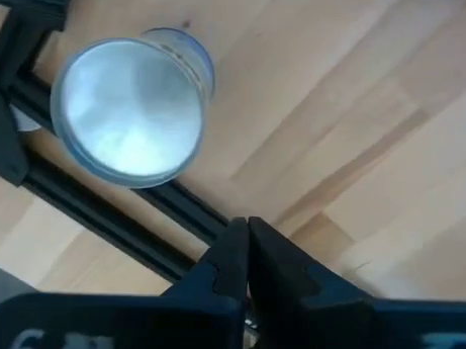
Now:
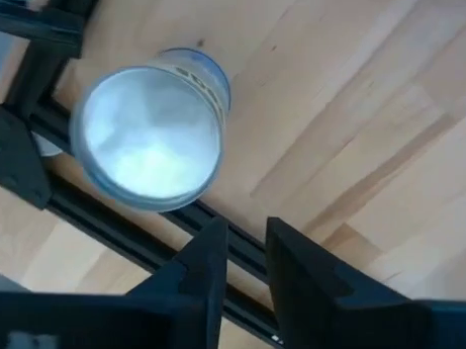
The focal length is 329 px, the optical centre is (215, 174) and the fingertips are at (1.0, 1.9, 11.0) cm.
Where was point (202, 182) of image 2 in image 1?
[181, 162]
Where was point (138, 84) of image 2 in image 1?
[123, 58]
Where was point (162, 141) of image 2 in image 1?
[144, 119]
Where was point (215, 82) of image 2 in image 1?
[200, 63]
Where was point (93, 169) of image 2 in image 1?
[73, 142]
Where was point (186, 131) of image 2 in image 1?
[169, 109]
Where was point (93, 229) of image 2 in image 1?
[70, 208]
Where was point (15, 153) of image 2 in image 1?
out of view
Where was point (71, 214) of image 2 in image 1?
[48, 192]
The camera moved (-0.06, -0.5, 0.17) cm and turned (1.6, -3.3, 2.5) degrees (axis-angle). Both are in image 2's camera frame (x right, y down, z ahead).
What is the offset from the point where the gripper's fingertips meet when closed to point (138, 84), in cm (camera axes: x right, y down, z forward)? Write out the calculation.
Same point in image 1: (123, 58)
Lens distortion: small
Corrected for the turn = (123, 58) rotated by (-1.6, 3.3, -2.5) degrees = (139, 73)
Shift in y = 73 − 84 = -11 px
Pixels from centre = 73 − 174 = -101 px
Depth = (focal length × move down − pixels from centre × move ahead) / shift = (329 × (-0.5) − (-101) × 0.17) / (-11) = (-164.5 − (-17.17)) / (-11) = -147.33 / (-11) = 13.4 cm
Right of the camera = (x − centre x) × depth / focal length = (138 − 215) × 13.4 / 329 = -3.1 cm
Down from the camera = (y − centre y) × depth / focal length = (84 − 174) × 13.4 / 329 = -3.7 cm
From the fingertips = (right, down, depth) − fingertips = (-3.1, -3.7, 13.4) − (1.0, 1.9, 11.0) = (-4.1, -5.6, 2.4) cm
Between the fingers? no
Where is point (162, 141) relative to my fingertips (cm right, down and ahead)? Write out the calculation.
Same point in image 1: (144, 119)
Lens distortion: small
Corrected for the turn = (144, 119) rotated by (-1.6, 3.3, -2.5) degrees = (162, 132)
Shift in y = 132 − 141 = -9 px, too small to triangulate
Depth by eye ≈ 14.7 cm
Right of the camera = (x − centre x) × depth / focal length = (162 − 215) × 14.7 / 329 = -2.4 cm
Down from the camera = (y − centre y) × depth / focal length = (141 − 174) × 14.7 / 329 = -1.5 cm
From the fingertips = (right, down, depth) − fingertips = (-2.4, -1.5, 14.7) − (1.0, 1.9, 11.0) = (-3.4, -3.4, 3.7) cm
Between the fingers? no
